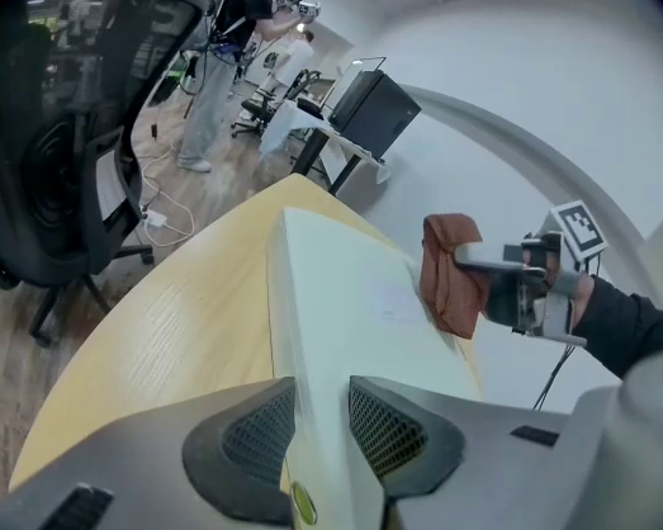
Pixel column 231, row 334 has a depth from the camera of 5.3in.
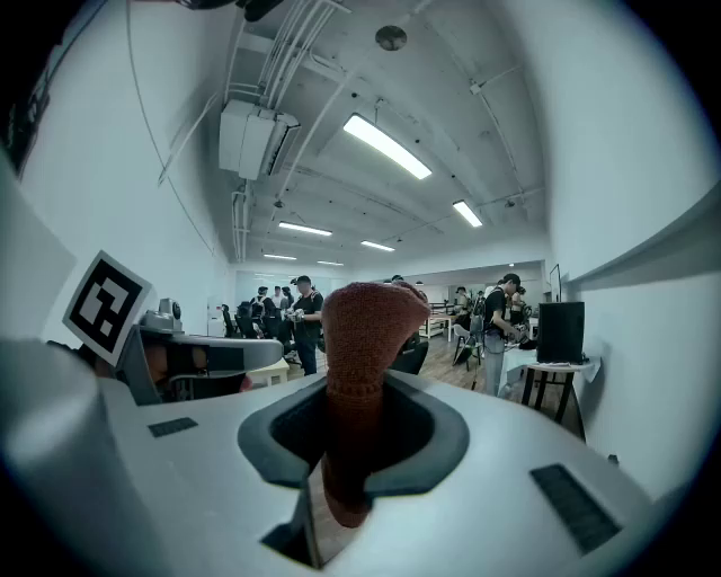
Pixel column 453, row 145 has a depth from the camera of 73.2in.
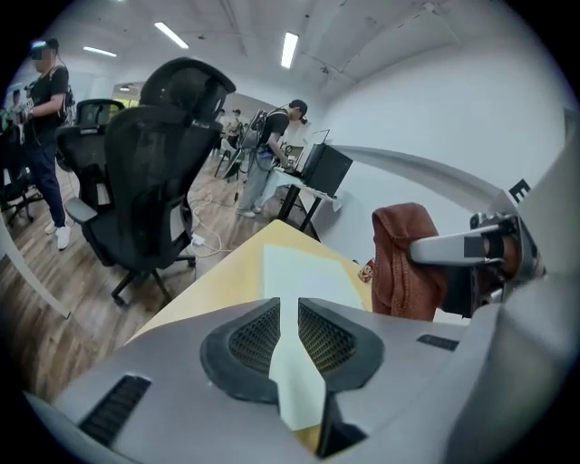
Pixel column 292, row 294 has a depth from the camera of 9.3in.
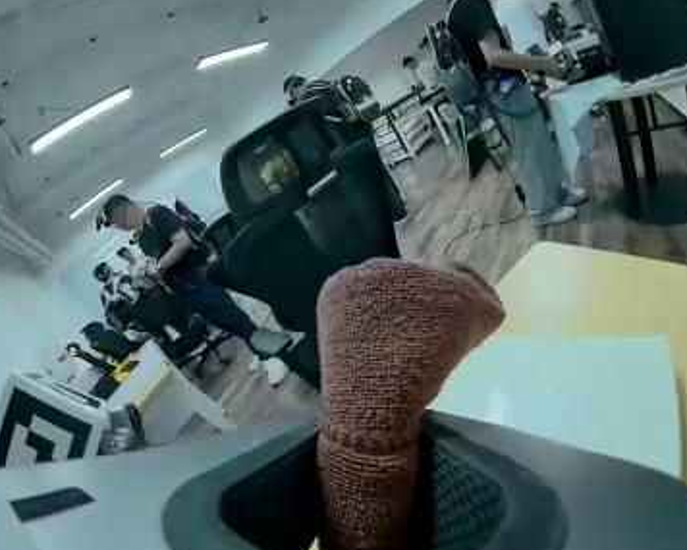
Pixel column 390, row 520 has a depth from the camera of 2.9in.
